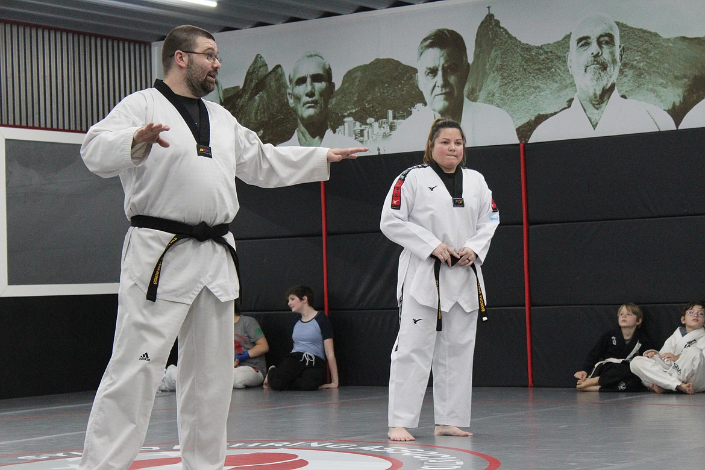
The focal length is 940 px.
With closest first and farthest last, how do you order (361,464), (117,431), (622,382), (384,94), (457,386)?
(117,431)
(361,464)
(457,386)
(622,382)
(384,94)

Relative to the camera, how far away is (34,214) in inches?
359

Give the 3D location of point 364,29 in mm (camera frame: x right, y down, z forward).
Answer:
(118, -2073, 9484)

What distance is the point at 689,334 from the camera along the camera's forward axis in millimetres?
7434

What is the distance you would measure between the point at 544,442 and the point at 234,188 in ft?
7.34

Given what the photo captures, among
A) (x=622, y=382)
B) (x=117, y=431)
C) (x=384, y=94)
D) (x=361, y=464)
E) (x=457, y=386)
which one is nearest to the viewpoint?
(x=117, y=431)

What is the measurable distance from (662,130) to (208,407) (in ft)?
19.5

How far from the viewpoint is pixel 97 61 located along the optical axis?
10.1 meters

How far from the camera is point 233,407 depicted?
282 inches

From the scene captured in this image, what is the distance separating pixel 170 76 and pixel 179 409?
1.18 meters

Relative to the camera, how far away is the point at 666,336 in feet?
25.6

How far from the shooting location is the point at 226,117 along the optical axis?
138 inches

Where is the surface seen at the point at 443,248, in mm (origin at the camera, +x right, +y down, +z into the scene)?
(472, 70, 4871)

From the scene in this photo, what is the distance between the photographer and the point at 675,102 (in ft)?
26.5

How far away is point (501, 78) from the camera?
8828 mm

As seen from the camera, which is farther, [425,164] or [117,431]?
[425,164]

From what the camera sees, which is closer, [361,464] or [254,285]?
[361,464]

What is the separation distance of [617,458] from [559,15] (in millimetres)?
5501

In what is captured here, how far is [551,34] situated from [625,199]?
1.73m

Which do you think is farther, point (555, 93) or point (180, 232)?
point (555, 93)

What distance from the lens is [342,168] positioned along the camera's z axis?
9188mm

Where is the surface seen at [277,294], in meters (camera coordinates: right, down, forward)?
(-0.76, 0.61, 9.52)

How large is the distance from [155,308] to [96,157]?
1.74 feet
